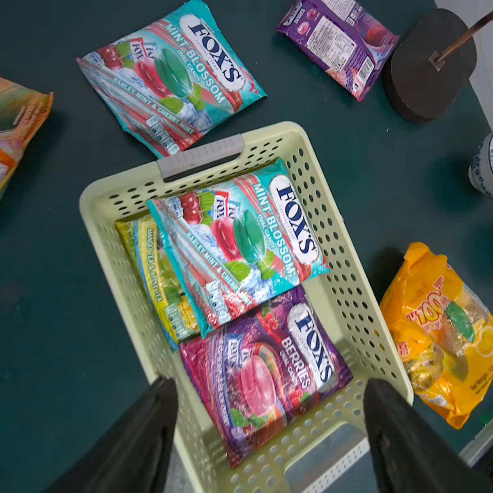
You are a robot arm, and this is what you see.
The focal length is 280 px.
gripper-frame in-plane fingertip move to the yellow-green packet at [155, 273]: 11.2 centimetres left and 6.1 centimetres down
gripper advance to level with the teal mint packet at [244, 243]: 18.1 centimetres
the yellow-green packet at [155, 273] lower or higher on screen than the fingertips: higher
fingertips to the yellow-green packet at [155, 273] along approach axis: 16.2 centimetres
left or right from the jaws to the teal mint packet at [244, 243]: left
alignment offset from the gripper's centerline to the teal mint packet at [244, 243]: 2.7 centimetres left and 4.0 centimetres down
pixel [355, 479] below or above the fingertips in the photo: below
